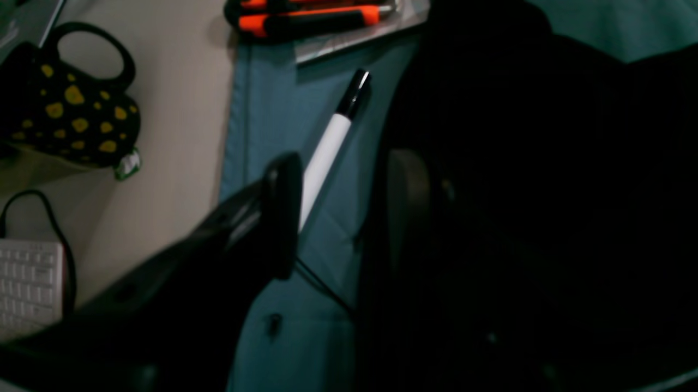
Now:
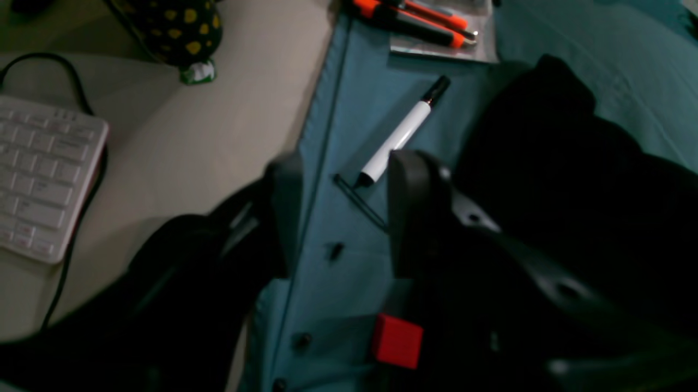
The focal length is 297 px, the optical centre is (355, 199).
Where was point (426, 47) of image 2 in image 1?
[337, 40]
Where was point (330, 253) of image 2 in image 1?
[269, 328]
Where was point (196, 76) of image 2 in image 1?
[126, 169]
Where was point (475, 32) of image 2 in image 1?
out of view
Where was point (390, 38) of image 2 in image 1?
[295, 49]
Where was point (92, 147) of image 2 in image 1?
[54, 270]
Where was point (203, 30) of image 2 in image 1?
[105, 129]
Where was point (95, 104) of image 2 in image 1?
[62, 224]
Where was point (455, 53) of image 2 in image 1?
[374, 31]
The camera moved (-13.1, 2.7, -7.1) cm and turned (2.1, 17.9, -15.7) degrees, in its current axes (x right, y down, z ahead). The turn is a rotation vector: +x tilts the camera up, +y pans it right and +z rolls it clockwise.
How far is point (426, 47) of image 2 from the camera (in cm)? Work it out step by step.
Match in image 1: (337, 40)
Lens distortion: small
Corrected for the turn = (337, 40) rotated by (-2.1, -17.9, 15.7) degrees = (287, 35)
Disparity in x = 287 - 426 = -139 px
Pixels from centre = 287 - 355 = -68 px
Depth = (focal length × move right - pixels from centre × move ahead) / disparity = (297 × (-13.1) - (-68) × (-7.1)) / (-139) = (-3890.7 - 482.8) / (-139) = -4373.5 / (-139) = 31.5 cm
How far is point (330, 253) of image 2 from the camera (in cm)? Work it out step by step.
Match in image 1: (269, 328)
Lens distortion: small
Corrected for the turn = (269, 328) rotated by (-2.1, -17.9, 15.7) degrees = (110, 318)
Disparity in x = 110 - 330 = -220 px
Pixels from centre = 110 - 355 = -245 px
Depth = (focal length × move right - pixels from centre × move ahead) / disparity = (297 × (-13.1) - (-245) × (-7.1)) / (-220) = (-3890.7 - 1739.5) / (-220) = -5630.2 / (-220) = 25.6 cm
